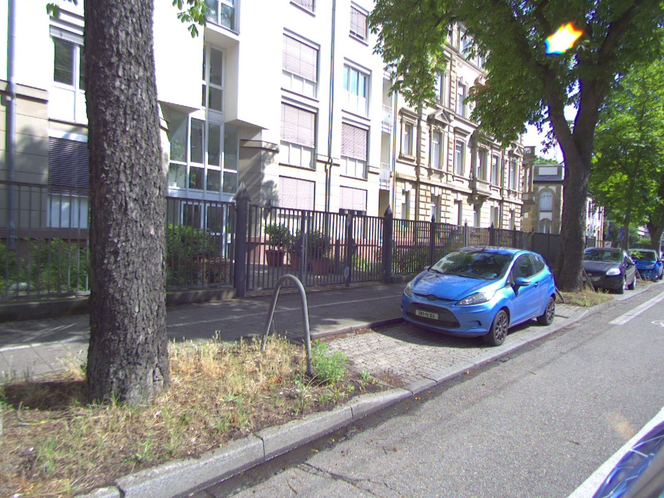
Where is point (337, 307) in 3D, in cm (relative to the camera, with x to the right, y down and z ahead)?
(10, 110, 818)

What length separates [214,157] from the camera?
18.8 meters

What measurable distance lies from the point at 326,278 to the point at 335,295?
2974mm

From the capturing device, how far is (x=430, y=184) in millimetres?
25392

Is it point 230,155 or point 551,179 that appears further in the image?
point 551,179

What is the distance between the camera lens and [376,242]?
41.0 feet

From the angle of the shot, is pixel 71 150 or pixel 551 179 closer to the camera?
pixel 71 150

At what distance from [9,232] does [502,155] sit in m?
33.5

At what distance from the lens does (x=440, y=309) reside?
21.5 feet

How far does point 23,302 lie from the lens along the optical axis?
236 inches

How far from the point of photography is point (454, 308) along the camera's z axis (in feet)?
21.1

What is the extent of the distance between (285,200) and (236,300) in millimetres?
9477

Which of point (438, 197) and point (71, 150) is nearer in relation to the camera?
point (71, 150)

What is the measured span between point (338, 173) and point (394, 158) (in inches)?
188

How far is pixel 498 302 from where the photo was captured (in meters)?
6.51

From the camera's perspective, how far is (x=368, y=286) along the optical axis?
11.6 meters

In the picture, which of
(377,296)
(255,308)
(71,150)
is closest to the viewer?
(255,308)

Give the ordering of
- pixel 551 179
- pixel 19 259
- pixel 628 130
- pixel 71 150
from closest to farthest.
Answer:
pixel 19 259 < pixel 71 150 < pixel 628 130 < pixel 551 179

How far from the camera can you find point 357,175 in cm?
2098

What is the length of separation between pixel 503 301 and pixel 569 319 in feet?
11.2

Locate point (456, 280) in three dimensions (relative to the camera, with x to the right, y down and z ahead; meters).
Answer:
(2.01, 0.50, 6.88)

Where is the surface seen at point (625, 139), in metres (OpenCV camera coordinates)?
(12.12, -4.36, 17.91)

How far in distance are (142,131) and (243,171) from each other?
44.1 ft
